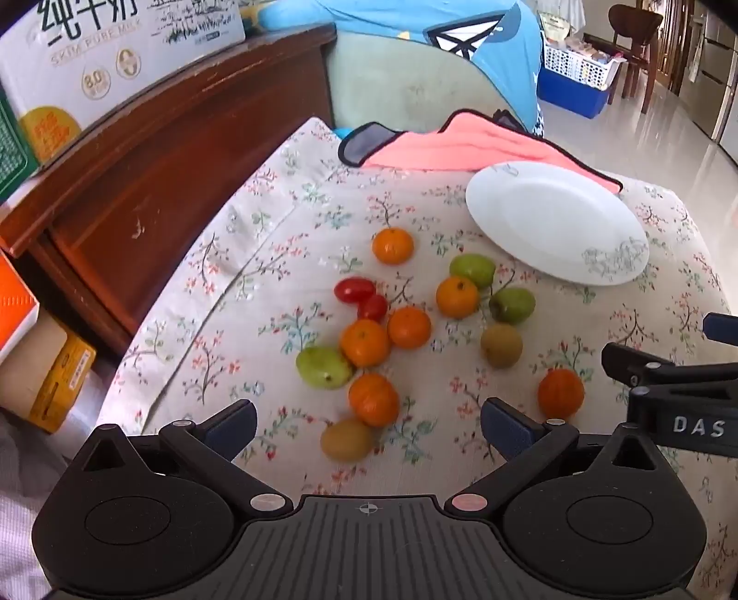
Turning the photo upside down by flipping it top to bottom, on which side would the white plate at (x=547, y=215) appear, left or right?
Right.

Which way, left or right, is the correct direction to pan the camera to centre the white plate at (x=547, y=215)?
Right.

